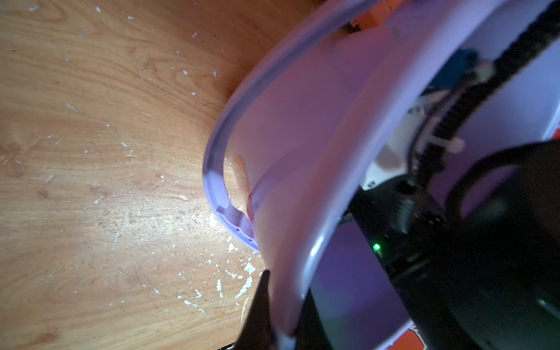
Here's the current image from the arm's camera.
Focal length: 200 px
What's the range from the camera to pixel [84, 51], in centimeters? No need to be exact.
~14 cm.

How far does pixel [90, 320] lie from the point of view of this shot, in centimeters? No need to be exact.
~21 cm.

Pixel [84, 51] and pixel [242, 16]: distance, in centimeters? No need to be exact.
~13 cm.

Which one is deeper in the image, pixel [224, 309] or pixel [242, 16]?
Pixel [224, 309].

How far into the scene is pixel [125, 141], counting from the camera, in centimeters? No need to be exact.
~17 cm.

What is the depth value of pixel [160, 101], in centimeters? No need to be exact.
~18 cm.

